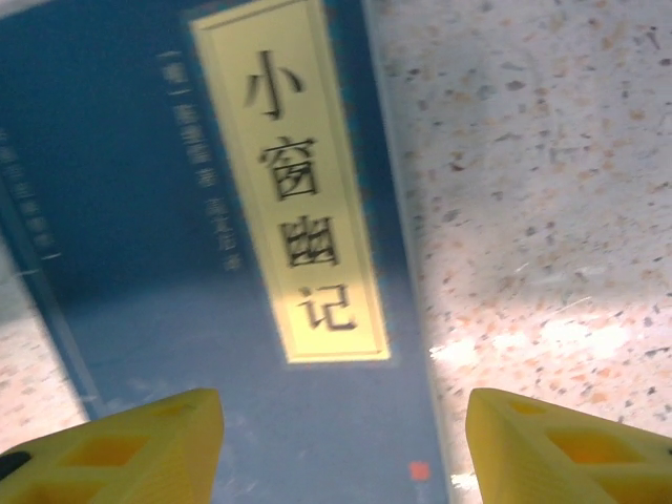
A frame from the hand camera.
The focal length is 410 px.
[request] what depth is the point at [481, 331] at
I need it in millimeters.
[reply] Approximately 118 millimeters.
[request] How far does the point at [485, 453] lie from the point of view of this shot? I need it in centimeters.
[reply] Maybe 8.3 centimeters.
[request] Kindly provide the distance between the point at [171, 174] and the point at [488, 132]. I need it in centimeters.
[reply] Close to 8.3 centimeters.
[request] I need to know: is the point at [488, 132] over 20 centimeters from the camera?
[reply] no
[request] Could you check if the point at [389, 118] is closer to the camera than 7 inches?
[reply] yes
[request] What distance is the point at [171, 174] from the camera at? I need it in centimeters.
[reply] Roughly 11.1 centimeters from the viewpoint.
